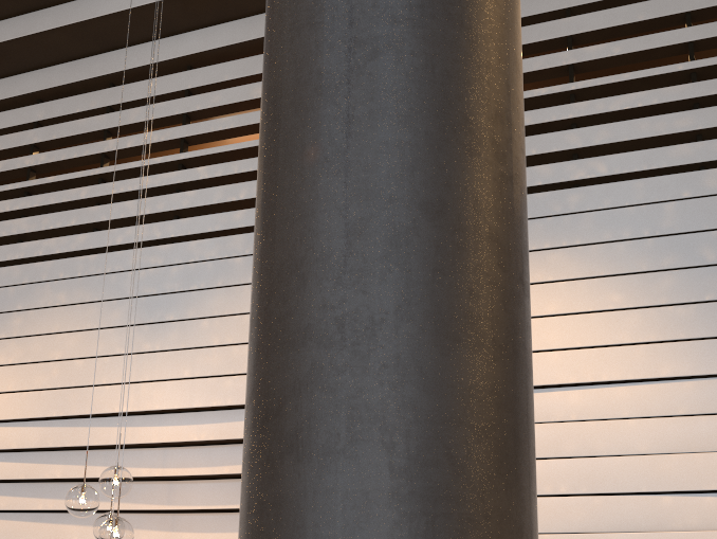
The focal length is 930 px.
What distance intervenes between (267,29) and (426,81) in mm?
306

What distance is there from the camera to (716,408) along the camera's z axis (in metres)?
4.35

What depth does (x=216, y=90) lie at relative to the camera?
20.3 ft

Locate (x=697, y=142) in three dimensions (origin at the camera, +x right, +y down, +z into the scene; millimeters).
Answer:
(1658, -608, 4857)

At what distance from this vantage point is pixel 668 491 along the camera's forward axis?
426 centimetres

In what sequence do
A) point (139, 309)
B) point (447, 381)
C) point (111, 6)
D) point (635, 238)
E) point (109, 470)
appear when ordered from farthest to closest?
point (111, 6), point (139, 309), point (635, 238), point (109, 470), point (447, 381)

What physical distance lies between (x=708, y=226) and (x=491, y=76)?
373cm

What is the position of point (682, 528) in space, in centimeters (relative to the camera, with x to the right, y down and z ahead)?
(144, 115, 416)

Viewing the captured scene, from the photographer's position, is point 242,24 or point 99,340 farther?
point 242,24

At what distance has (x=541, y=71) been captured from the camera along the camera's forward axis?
5380 mm

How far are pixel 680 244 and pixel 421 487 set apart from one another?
3.97 metres

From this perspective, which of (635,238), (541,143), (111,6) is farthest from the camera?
(111,6)

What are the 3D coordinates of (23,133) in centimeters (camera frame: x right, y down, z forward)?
(-232, -94, 647)

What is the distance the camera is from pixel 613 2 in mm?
5430

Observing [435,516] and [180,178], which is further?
[180,178]

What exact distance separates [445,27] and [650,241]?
373 centimetres

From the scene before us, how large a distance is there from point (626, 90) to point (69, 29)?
3482mm

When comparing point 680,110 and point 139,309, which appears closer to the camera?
point 680,110

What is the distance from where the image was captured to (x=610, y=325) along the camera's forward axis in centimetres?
463

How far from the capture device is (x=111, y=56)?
6348mm

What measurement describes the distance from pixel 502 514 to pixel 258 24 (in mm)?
5333

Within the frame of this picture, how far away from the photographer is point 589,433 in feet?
14.6

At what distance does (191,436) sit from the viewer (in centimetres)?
516
